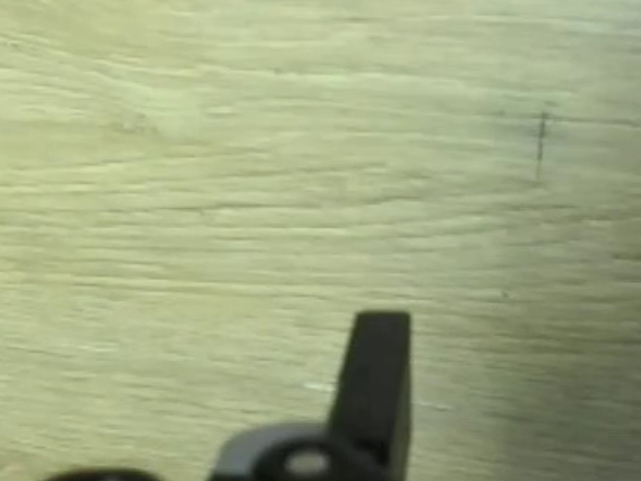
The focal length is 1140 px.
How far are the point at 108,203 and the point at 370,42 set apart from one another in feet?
0.292

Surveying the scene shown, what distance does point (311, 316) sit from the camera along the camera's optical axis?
316 millimetres

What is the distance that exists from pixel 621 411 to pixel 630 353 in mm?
17

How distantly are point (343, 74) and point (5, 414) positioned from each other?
153mm

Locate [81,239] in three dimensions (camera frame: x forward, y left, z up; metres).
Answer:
(0.332, 0.065, 0.000)

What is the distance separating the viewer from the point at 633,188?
0.276 metres

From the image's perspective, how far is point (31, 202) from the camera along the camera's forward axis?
333 millimetres

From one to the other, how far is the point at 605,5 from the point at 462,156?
0.171 feet

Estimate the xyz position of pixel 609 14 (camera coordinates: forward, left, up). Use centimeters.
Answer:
(26.6, -6.8, 5.4)

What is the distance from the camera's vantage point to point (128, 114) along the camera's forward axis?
0.315 m

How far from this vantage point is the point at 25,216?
1.101 feet

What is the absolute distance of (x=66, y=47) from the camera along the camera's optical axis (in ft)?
1.035

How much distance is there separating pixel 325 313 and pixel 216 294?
0.104ft

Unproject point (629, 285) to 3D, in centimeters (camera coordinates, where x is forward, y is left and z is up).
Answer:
(28.3, -7.9, -1.1)

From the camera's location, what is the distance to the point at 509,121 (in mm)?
281

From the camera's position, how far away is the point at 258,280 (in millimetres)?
318

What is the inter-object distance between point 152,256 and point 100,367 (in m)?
0.040

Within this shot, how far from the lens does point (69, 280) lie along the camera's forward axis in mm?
338
